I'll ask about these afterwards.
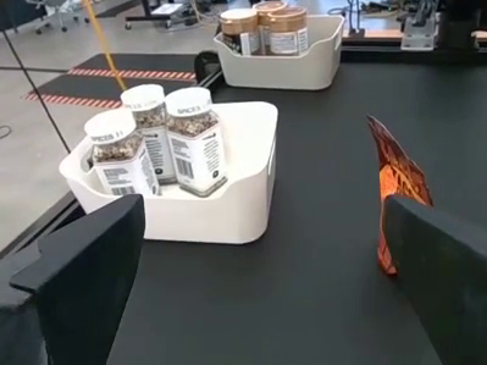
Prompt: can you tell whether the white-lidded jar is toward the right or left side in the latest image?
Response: left

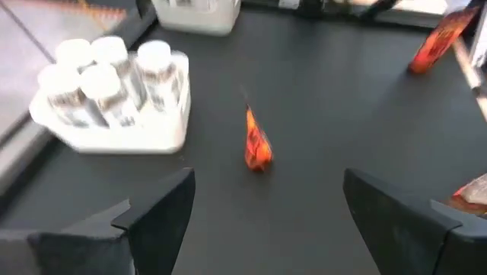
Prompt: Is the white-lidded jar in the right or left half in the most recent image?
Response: left

